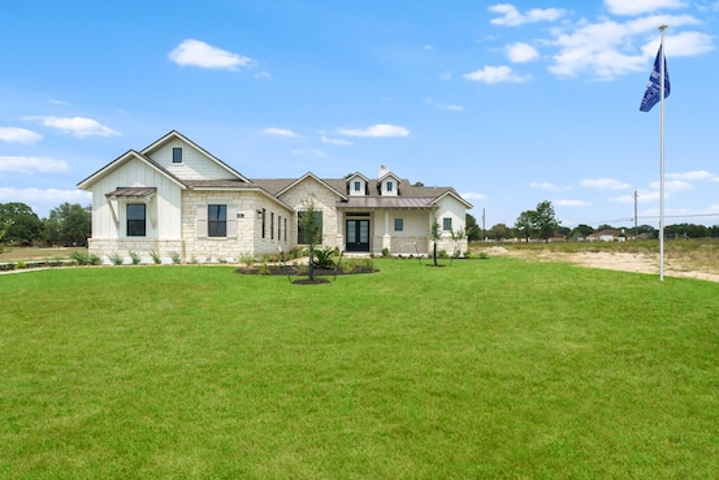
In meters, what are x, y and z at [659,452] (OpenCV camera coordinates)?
(2.95, 2.09, 4.58)

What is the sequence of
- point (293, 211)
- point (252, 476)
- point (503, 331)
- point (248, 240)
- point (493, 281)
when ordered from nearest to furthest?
point (252, 476) → point (503, 331) → point (493, 281) → point (248, 240) → point (293, 211)

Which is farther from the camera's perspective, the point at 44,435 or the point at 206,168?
the point at 206,168

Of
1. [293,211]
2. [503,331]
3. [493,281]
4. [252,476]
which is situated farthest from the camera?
[293,211]

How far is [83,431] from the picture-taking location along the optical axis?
4.98 m

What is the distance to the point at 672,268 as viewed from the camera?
75.4 ft

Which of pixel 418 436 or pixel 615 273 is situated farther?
pixel 615 273

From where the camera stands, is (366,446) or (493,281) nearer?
(366,446)

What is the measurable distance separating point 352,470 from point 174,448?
5.92 ft

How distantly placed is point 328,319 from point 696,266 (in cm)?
2422

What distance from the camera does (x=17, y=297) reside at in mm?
12861

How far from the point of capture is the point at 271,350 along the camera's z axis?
7749 mm

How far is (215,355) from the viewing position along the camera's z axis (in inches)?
296

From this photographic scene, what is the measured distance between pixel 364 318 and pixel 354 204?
23.8m

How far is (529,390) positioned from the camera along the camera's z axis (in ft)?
19.8

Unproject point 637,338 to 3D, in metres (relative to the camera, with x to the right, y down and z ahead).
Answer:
(5.02, 1.79, 8.44)

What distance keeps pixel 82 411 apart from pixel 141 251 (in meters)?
20.7

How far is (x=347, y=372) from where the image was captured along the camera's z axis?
6621 mm

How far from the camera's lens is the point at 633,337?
28.0 ft

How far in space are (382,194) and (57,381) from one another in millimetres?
30841

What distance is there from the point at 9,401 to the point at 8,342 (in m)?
3.34

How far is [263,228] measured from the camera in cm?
2697

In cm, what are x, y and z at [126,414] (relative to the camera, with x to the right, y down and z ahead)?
(-270, 202, 537)
